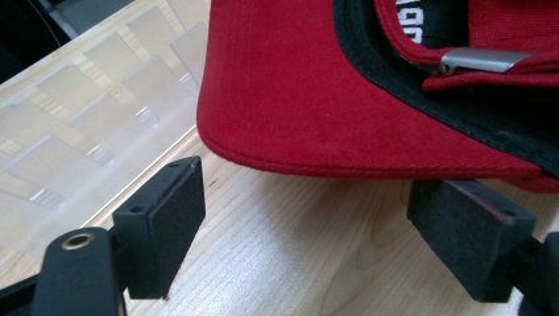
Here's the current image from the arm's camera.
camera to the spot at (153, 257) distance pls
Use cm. 6.8 centimeters
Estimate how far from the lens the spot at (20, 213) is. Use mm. 176 millimeters
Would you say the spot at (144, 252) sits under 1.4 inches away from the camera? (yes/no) No
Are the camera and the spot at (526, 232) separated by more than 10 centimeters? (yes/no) No
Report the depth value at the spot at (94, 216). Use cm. 19.9 centimeters
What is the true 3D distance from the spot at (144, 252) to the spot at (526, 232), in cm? 8.6 centimeters
